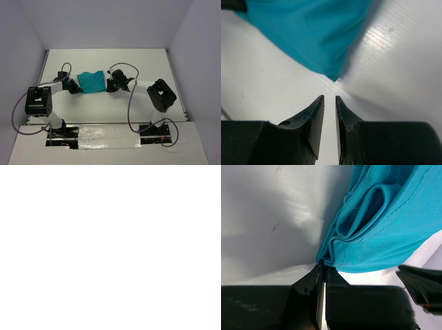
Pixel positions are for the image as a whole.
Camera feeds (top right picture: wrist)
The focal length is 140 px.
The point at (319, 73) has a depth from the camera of 18.4 centimeters.
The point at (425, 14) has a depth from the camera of 12.3 centimeters.
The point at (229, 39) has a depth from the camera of 25.0 centimeters.
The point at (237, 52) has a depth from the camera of 24.9 centimeters.
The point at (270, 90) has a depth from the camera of 23.0 centimeters.
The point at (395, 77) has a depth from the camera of 14.5 centimeters.
